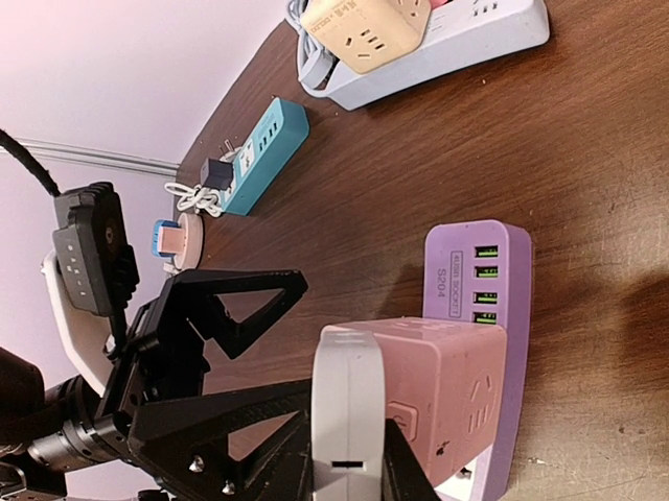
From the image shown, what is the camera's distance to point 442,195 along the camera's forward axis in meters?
0.21

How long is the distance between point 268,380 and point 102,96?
619 mm

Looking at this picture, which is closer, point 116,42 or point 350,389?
point 350,389

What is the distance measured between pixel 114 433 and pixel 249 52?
1.892 ft

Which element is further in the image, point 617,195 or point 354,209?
point 354,209

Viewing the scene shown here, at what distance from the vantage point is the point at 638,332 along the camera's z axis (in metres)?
0.12

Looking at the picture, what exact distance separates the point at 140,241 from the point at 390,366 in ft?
2.68

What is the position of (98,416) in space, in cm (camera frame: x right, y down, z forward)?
(-10.2, 7.1, 11.4)

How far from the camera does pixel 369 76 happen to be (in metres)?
0.22

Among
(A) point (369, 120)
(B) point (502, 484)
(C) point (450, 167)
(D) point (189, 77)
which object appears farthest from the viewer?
(D) point (189, 77)

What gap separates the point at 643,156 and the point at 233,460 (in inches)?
9.21

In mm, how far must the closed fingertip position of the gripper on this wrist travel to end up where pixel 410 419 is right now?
23

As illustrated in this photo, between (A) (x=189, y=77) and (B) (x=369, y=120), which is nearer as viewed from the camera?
(B) (x=369, y=120)

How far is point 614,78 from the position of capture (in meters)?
0.13

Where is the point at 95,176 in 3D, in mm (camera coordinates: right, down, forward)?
(-604, -177, 723)

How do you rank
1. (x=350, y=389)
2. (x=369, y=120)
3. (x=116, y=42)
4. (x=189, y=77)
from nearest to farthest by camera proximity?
(x=350, y=389) < (x=369, y=120) < (x=116, y=42) < (x=189, y=77)

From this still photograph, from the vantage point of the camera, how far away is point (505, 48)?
163mm

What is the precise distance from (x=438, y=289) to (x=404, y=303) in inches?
2.31

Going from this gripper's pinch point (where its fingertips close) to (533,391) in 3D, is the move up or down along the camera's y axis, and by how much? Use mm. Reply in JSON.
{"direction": "down", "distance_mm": 20}

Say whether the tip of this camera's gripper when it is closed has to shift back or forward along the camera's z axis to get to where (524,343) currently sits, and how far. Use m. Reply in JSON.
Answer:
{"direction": "forward", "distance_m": 0.062}

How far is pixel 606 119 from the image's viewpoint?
0.441 ft

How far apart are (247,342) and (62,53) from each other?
0.61 metres

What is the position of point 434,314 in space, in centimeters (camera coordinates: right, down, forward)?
(4.8, 3.4, 17.5)

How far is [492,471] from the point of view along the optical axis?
141 mm

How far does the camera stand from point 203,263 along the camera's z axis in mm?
557

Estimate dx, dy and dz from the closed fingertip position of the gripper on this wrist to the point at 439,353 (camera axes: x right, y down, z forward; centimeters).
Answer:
(3.0, -2.2, 1.3)

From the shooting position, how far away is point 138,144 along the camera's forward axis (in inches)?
28.65
